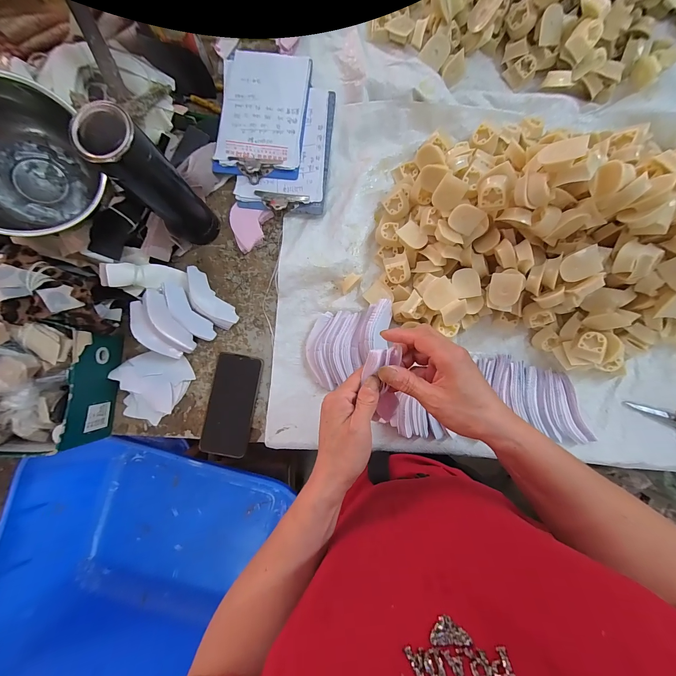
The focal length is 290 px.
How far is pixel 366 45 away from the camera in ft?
1.70

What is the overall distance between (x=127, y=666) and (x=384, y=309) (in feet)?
3.01

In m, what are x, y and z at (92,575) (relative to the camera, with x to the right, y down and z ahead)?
(-0.585, 0.565, 0.700)

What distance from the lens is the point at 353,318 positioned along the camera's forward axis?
0.48 metres

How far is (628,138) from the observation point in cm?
40.3

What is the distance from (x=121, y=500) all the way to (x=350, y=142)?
3.148ft

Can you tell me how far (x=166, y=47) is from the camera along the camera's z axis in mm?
472

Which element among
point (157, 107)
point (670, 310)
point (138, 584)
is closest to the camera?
point (670, 310)

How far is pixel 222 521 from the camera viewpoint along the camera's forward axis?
73.9 centimetres

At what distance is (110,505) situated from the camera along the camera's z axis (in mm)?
720

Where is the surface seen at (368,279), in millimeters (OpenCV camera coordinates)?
(53, -103, 513)

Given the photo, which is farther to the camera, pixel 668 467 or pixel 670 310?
pixel 668 467

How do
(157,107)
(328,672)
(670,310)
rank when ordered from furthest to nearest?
1. (157,107)
2. (670,310)
3. (328,672)

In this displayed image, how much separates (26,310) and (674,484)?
5.270 feet

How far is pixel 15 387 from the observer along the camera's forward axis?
0.38 meters

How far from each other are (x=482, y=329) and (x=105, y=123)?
56.5 centimetres

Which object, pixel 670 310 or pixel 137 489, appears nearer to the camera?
pixel 670 310

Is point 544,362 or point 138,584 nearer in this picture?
point 544,362

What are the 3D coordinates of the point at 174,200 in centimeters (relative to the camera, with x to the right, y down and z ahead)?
(-22.9, -19.4, 41.4)

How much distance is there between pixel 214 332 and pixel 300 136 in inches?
14.49

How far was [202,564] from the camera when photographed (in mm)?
734

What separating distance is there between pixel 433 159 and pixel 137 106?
46.7cm

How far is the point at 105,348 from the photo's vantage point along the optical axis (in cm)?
46.0
